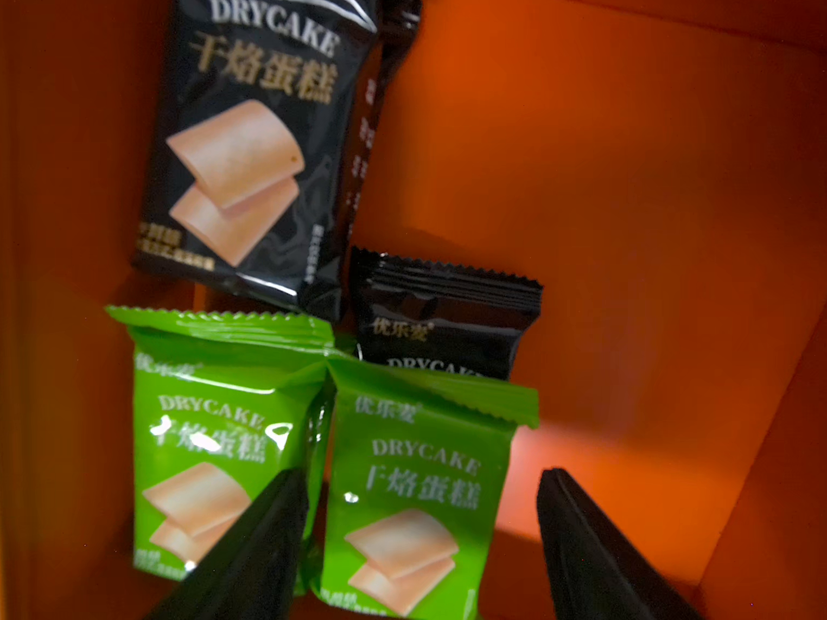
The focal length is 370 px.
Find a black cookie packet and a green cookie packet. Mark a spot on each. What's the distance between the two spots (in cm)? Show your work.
Black cookie packet: at (440, 316), depth ≈ 10.4 cm
Green cookie packet: at (425, 427), depth ≈ 9.5 cm
Difference across the image ≈ 2.7 cm
Depth difference = 10.4 − 9.5 = 0.9 cm
Distance = √(difference across the image² + depth difference²) = √(2.7² + 0.9²) = 2.8 cm
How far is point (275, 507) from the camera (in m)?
0.084
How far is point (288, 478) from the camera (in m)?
0.088
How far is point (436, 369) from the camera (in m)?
0.104
